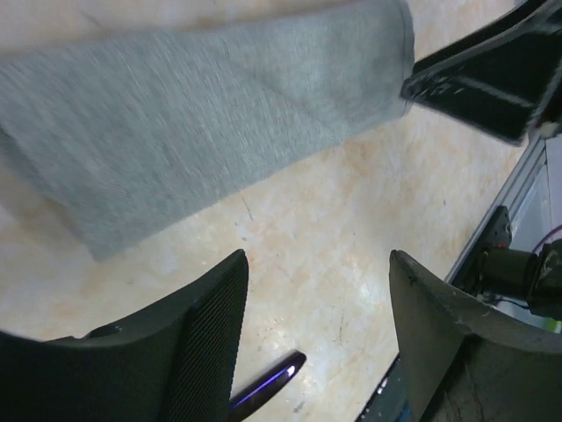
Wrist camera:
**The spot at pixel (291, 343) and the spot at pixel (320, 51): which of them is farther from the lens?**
spot at pixel (291, 343)

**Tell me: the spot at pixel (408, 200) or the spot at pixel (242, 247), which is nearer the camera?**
spot at pixel (242, 247)

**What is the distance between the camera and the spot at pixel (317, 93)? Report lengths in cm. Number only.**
24.8

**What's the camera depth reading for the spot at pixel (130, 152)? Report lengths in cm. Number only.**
17.9

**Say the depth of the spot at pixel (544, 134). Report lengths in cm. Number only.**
20.8

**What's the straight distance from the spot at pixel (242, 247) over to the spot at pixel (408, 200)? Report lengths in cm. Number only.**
19.3

